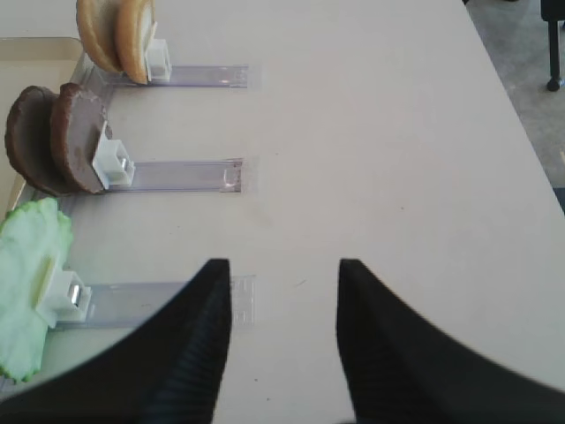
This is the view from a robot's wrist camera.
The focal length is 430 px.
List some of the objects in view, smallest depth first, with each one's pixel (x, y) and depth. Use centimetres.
- white plastic block: [63, 296], 29.5 cm
- toy burger bun: [27, 132], 33.0 cm
- clear plastic rail: [122, 305], 33.0 cm
- toy burger bun: [79, 116], 34.2 cm
- white plastic block: [112, 163], 37.4 cm
- clear plastic rail: [225, 176], 40.9 cm
- toy burger bun: [96, 18], 41.5 cm
- toy burger bun: [135, 20], 42.0 cm
- white plastic block: [159, 67], 46.8 cm
- clear plastic rail: [104, 84], 48.3 cm
- beige tray: [50, 63], 50.4 cm

